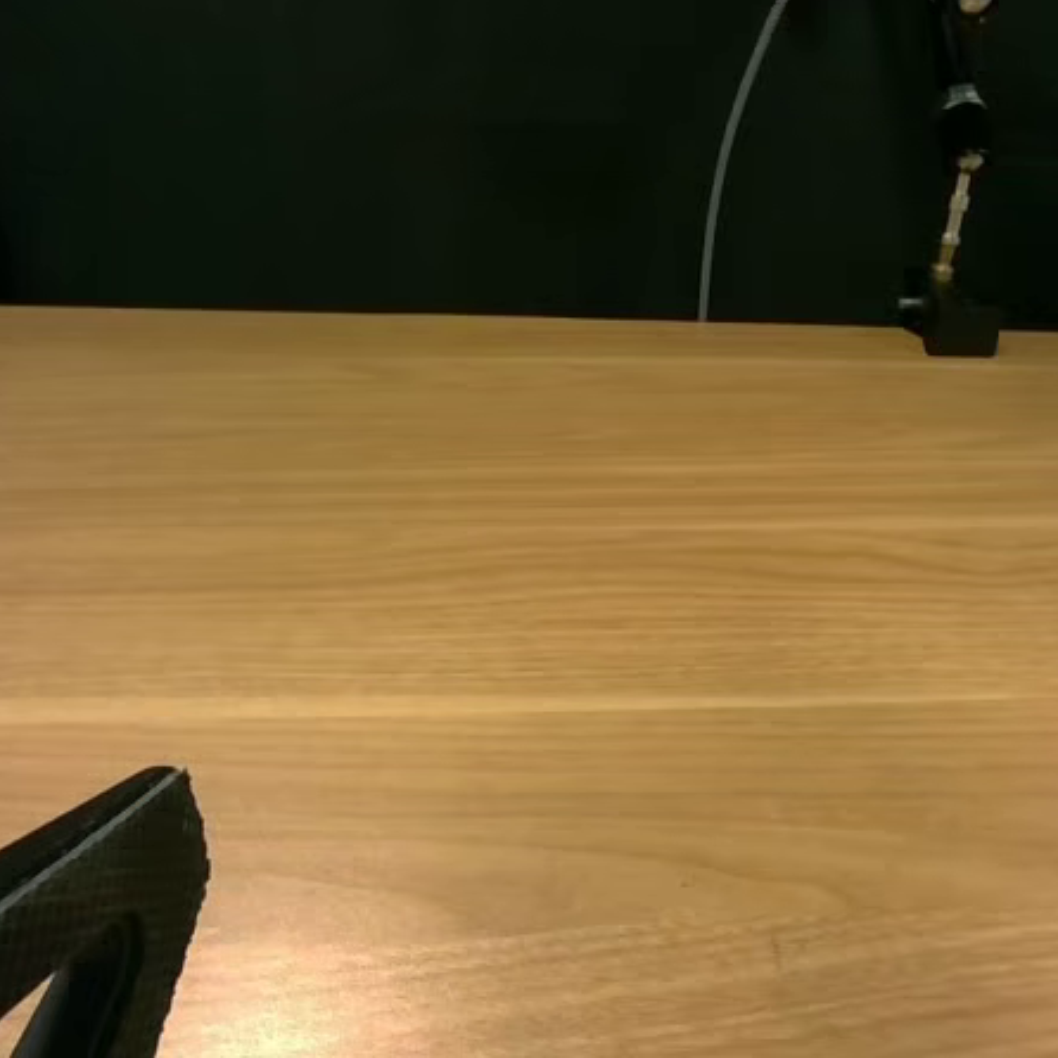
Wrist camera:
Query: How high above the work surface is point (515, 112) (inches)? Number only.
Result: 4.2
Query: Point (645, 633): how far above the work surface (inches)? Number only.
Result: 0.0
